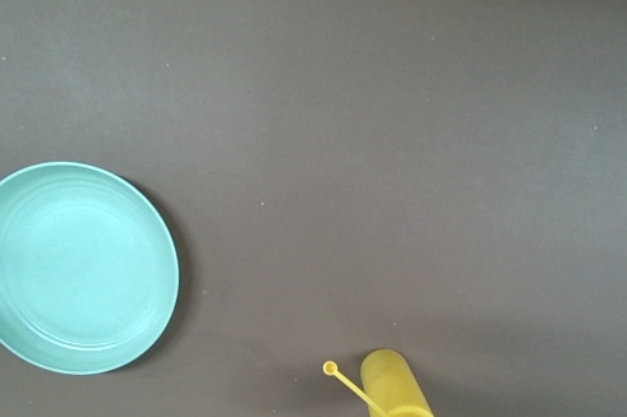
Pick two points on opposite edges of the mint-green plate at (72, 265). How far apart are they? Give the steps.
Physical size ≈ 19.7 cm
Edge pixels: (25, 358), (117, 176)
Apparent size = √((117 − 25)² + (358 − 176)²) = 204 px
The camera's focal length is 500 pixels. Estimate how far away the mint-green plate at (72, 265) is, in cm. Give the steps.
Depth = focal length × physical size ÷ apparent size = 500 × 19.7 ÷ 204 = 48.3 cm
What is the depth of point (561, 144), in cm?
45.4
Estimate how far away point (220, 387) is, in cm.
49.7
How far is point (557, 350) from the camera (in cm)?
48.7
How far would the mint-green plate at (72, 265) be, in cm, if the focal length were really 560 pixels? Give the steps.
Depth = focal length × physical size ÷ apparent size = 560 × 19.7 ÷ 204 = 54.1 cm
